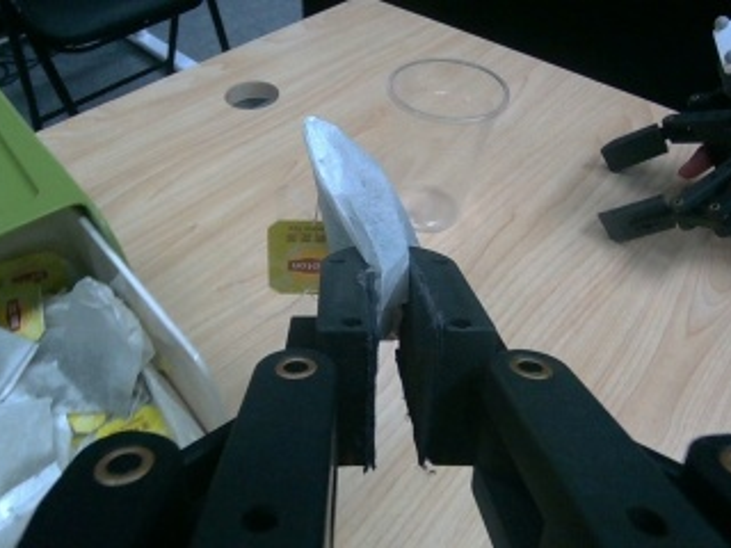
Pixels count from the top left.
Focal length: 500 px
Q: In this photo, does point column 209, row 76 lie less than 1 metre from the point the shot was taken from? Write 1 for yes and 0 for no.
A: 1
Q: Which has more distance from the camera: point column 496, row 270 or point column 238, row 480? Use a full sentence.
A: When point column 238, row 480 and point column 496, row 270 are compared by camera distance, the farther is point column 496, row 270.
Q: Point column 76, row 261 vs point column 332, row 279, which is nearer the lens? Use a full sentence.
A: Of point column 332, row 279 and point column 76, row 261, the one nearer the lens is point column 332, row 279.
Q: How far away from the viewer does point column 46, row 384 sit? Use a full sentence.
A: Point column 46, row 384 has a depth from the camera of 0.20 metres.
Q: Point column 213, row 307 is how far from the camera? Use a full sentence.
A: Point column 213, row 307 appears at a camera distance of 0.30 metres.
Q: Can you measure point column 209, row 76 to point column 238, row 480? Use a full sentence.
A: The distance from point column 209, row 76 to point column 238, row 480 is 0.49 metres.
